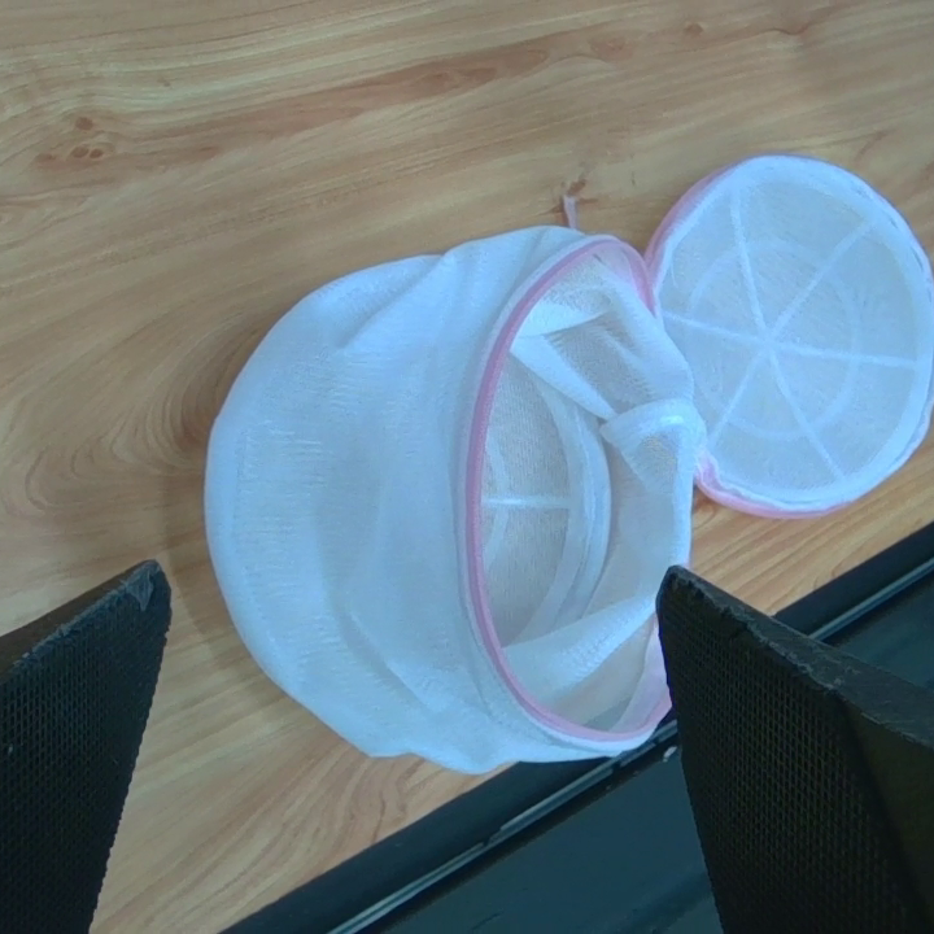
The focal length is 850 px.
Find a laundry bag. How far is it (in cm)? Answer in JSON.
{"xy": [458, 443], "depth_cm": 23.9}
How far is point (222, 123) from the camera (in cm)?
31.2
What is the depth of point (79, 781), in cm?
10.9
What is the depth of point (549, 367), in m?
0.311
